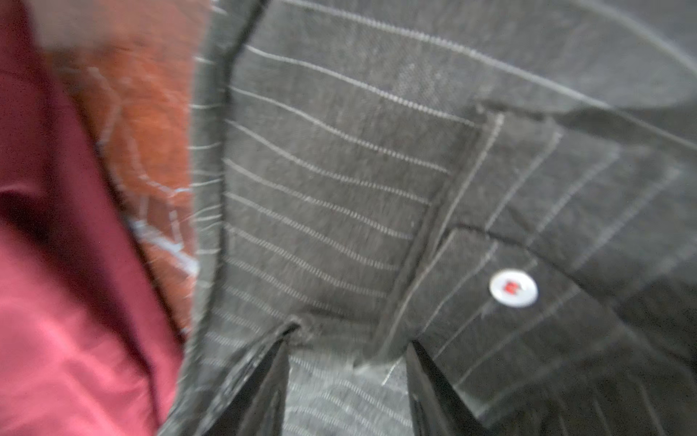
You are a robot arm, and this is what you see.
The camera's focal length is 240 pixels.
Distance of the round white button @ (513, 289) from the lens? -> Around 7.8 cm.
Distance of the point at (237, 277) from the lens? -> Around 10.0 cm.
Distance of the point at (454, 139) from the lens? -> Around 7.5 cm.
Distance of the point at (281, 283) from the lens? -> Around 9.6 cm.
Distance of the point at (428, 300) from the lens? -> Around 8.5 cm.
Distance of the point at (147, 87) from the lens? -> Around 9.8 cm.
